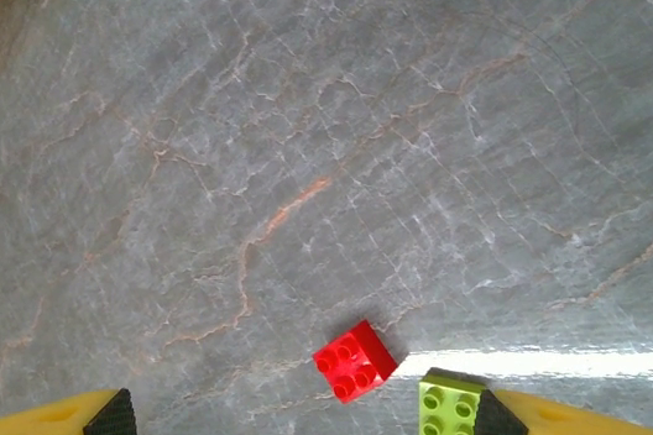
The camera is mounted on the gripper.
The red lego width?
Around 3.6 centimeters.

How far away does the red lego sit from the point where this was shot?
Around 25.4 centimeters.

